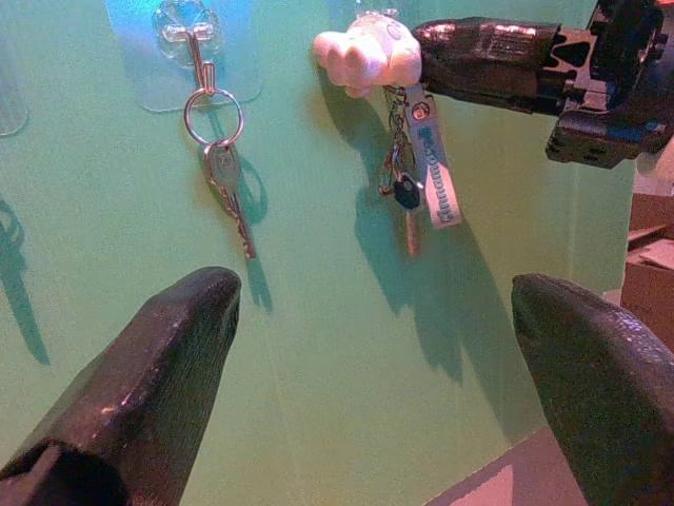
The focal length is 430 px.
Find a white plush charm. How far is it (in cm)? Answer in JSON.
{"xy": [377, 53], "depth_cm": 16.7}
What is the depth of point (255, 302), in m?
0.21
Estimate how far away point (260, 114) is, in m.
0.19
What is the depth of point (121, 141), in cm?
16.5
